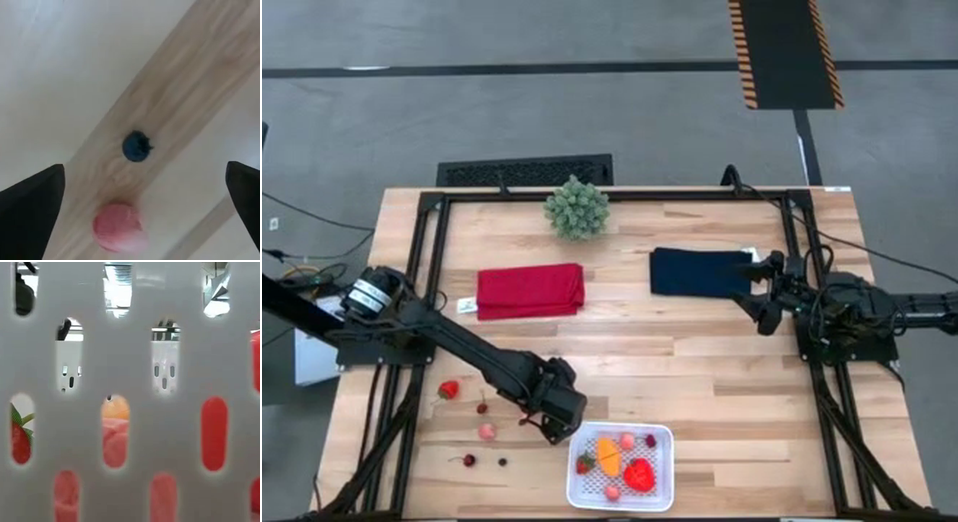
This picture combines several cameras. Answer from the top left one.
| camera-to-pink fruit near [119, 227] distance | 0.121 metres |
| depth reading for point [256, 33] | 0.112 metres |
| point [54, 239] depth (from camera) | 0.143 metres |
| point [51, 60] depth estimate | 0.107 metres |
